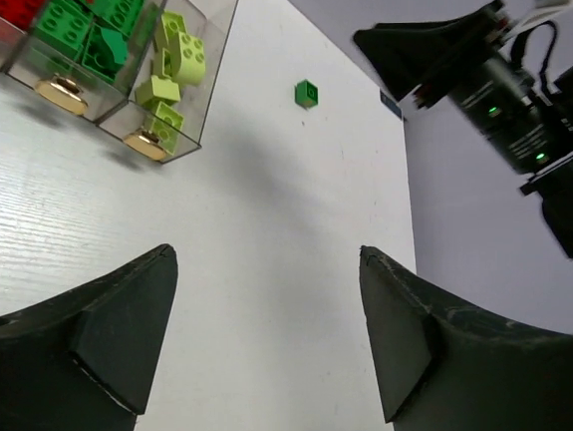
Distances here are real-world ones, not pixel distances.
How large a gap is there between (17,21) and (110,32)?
7.4cm

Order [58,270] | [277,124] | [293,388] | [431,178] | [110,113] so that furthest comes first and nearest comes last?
[431,178], [277,124], [293,388], [110,113], [58,270]

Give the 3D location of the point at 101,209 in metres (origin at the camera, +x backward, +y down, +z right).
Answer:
(-0.355, -0.006, -0.170)

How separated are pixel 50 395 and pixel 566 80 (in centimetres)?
39.9

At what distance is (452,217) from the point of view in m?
0.89

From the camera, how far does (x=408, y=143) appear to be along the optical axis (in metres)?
1.01

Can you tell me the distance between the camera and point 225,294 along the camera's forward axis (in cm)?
44.6

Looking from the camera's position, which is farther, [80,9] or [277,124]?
[277,124]

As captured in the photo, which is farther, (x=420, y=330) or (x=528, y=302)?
(x=528, y=302)

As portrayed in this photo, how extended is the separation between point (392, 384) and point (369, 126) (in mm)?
750

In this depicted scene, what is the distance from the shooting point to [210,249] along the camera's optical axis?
441mm

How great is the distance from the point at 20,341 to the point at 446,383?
0.240 feet

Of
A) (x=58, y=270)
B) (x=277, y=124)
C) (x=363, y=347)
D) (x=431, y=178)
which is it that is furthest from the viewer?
(x=431, y=178)

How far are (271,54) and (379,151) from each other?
0.33m

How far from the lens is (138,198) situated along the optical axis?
38.4 cm

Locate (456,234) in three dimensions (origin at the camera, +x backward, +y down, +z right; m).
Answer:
(-0.873, 0.043, 0.379)

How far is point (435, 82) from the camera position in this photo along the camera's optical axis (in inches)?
13.50

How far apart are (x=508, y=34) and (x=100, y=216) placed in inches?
15.00

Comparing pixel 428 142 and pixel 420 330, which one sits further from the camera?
pixel 428 142

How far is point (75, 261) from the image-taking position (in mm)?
329

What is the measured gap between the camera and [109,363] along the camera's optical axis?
0.09m

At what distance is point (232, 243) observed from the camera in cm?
46.8

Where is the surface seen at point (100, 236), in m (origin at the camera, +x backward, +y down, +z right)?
(-0.350, 0.019, -0.168)
